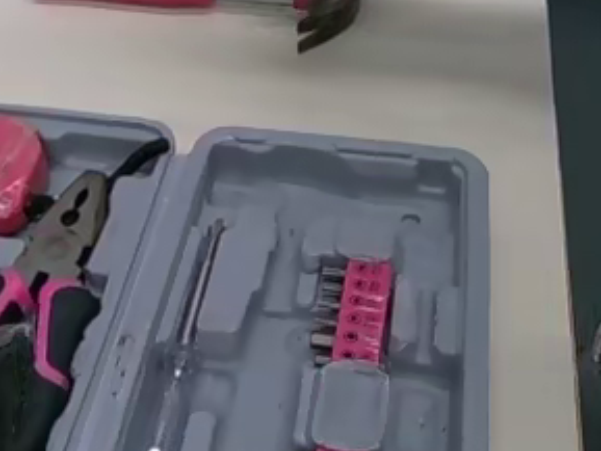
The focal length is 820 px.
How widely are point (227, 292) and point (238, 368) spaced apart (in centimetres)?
2.9

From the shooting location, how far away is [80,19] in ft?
1.405

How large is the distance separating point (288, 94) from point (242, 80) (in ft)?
0.081

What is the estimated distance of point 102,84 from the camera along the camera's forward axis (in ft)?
1.283

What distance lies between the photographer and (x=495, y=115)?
1.232 feet

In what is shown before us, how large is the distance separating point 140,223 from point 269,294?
2.26 inches

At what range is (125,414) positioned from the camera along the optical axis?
254 mm

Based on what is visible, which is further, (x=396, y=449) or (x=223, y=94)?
(x=223, y=94)

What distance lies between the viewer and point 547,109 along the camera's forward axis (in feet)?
1.242

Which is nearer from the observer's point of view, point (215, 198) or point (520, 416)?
point (520, 416)

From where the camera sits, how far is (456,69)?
0.398 meters

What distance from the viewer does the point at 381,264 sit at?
0.969 feet

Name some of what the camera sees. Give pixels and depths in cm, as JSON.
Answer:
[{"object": "slim metal shaft", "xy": [173, 398], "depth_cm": 26.7}]

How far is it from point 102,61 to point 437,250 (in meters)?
0.198

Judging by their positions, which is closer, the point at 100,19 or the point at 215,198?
the point at 215,198

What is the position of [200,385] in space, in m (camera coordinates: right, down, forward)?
(-0.033, 0.054, 0.272)

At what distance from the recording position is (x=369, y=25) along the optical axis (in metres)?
0.422

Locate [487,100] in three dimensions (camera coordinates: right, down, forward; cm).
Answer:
(8.5, -5.7, 38.2)
